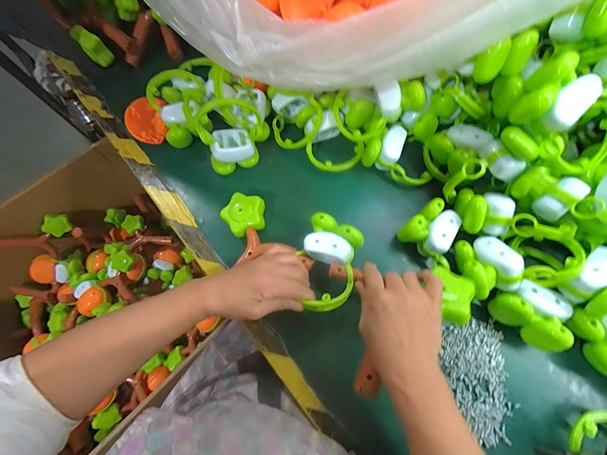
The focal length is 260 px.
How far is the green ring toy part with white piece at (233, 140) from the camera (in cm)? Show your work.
Edges: (228, 97), (228, 175)
Real size ≈ 12.9 cm
Apparent size = 175 - 97 = 78 px
Depth = focal length * real size / apparent size = 260 * 12.9 / 78 = 43.0 cm
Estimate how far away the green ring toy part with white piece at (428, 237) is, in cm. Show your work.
Edges: (404, 223), (449, 267)
Real size ≈ 9.2 cm
Apparent size = sqrt((449 - 404)^2 + (267 - 223)^2) = 63 px
Depth = focal length * real size / apparent size = 260 * 9.2 / 63 = 38.0 cm
